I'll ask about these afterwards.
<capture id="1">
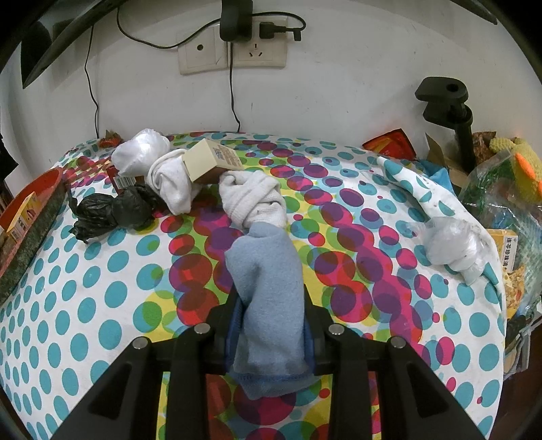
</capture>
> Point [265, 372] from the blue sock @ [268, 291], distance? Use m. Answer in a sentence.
The distance separating point [265, 372] and the blue sock @ [268, 291] is roughly 0.040 metres.
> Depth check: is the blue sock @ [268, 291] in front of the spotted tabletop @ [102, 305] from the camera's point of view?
yes
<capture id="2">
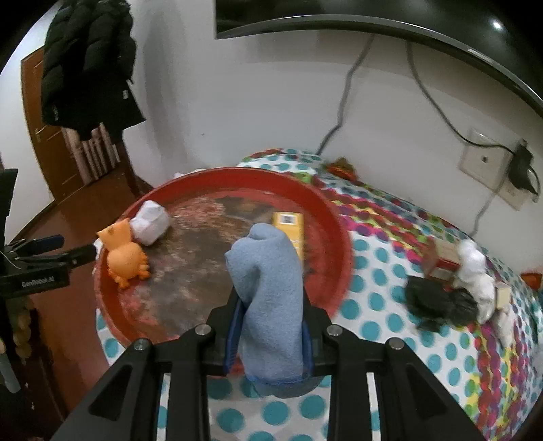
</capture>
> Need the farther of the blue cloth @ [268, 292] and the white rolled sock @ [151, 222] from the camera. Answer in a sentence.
When the blue cloth @ [268, 292] and the white rolled sock @ [151, 222] are compared by camera distance, the farther is the white rolled sock.
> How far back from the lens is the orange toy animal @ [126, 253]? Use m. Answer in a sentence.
In camera coordinates, the orange toy animal @ [126, 253] has a depth of 0.205 metres.
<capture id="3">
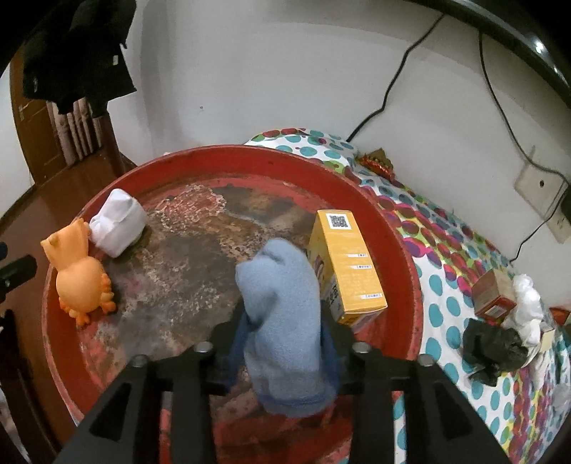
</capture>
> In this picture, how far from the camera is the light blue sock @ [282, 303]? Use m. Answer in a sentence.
The light blue sock @ [282, 303] has a depth from the camera of 0.095 metres.
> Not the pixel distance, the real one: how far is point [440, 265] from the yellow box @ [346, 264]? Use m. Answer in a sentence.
A straight line from point [440, 265] to the yellow box @ [346, 264] would be 0.163 metres long.
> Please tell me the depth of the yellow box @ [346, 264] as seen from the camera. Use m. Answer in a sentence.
The yellow box @ [346, 264] is at a depth of 0.135 metres.
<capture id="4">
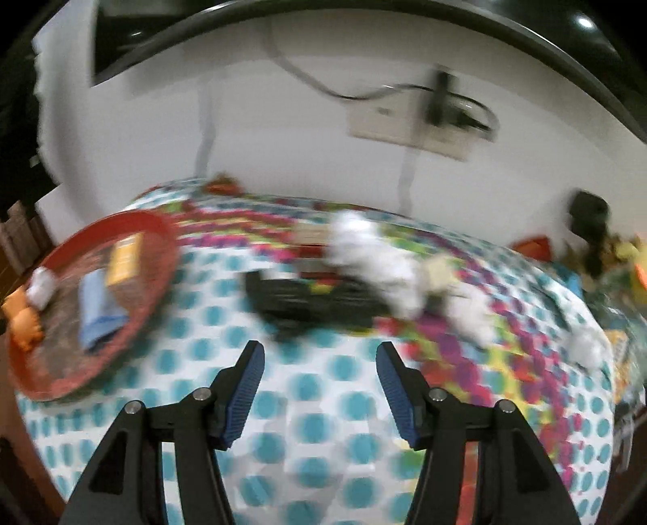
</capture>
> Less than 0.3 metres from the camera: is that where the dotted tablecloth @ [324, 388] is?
yes
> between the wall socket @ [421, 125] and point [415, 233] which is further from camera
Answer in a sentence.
Of the wall socket @ [421, 125] and point [415, 233], the more remote from the camera is point [415, 233].
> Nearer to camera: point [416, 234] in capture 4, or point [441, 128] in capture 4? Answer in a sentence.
Of point [441, 128] in capture 4 and point [416, 234] in capture 4, the one nearer the lens is point [441, 128] in capture 4.
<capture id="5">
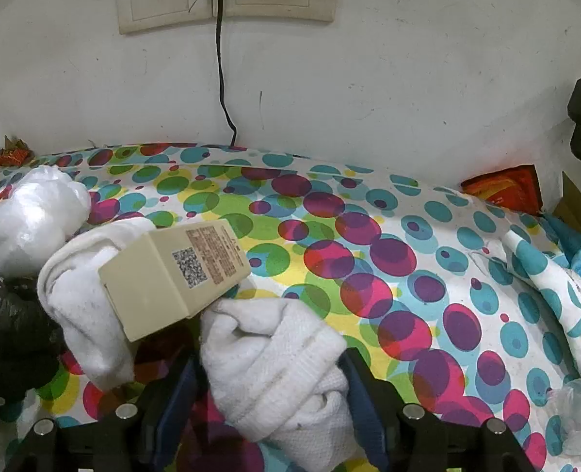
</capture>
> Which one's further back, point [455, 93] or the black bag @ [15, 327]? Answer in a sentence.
Of point [455, 93] and the black bag @ [15, 327], the more remote from the camera is point [455, 93].
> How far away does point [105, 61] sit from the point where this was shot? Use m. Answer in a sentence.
Point [105, 61] appears at a camera distance of 0.198 metres.
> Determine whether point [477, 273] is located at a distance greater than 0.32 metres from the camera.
no
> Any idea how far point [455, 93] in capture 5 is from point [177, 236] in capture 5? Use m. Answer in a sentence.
The vector from point [455, 93] in capture 5 to point [177, 236] in capture 5 has a length of 0.219 metres.
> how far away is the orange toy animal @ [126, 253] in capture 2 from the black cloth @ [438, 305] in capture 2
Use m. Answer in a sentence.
distance from the black cloth @ [438, 305] in capture 2 to the orange toy animal @ [126, 253] in capture 2 is roughly 0.359 metres
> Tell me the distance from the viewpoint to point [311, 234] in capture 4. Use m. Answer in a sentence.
The distance from the camera to point [311, 234] in capture 4 is 0.246 metres.
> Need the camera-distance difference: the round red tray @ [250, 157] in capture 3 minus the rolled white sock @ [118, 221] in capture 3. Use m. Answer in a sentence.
The difference in camera distance, the round red tray @ [250, 157] in capture 3 minus the rolled white sock @ [118, 221] in capture 3, is 0.109 metres.
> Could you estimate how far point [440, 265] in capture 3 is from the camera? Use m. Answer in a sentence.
The depth of point [440, 265] in capture 3 is 0.209 metres.
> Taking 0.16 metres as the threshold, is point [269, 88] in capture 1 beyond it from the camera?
yes
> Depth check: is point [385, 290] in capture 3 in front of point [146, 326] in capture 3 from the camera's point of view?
no
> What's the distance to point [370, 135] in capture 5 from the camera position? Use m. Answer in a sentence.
Looking through the camera, point [370, 135] in capture 5 is about 0.227 metres away.
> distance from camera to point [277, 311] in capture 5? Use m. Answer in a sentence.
From the lens, point [277, 311] in capture 5 is about 0.106 metres away.
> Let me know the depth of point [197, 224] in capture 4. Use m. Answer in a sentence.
In camera coordinates, point [197, 224] in capture 4 has a depth of 0.339 metres.
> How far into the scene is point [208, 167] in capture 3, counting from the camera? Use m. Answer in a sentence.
Point [208, 167] in capture 3 is at a depth of 0.259 metres.
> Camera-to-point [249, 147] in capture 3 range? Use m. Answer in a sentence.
The z-distance from the camera to point [249, 147] in capture 3 is 0.253 metres.
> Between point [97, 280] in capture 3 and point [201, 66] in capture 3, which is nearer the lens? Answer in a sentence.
Checking point [201, 66] in capture 3 against point [97, 280] in capture 3, the one with less depth is point [97, 280] in capture 3.
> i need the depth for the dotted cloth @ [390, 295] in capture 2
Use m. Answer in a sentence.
From the lens, the dotted cloth @ [390, 295] in capture 2 is about 0.212 metres away.
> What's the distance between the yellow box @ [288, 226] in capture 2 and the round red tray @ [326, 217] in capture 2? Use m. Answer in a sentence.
The distance of the yellow box @ [288, 226] in capture 2 from the round red tray @ [326, 217] in capture 2 is about 0.080 metres.
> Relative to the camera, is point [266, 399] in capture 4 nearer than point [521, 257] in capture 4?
yes
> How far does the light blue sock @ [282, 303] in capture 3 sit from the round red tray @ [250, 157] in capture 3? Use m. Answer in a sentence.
The direct distance between the round red tray @ [250, 157] in capture 3 and the light blue sock @ [282, 303] in capture 3 works out to 0.218 metres.
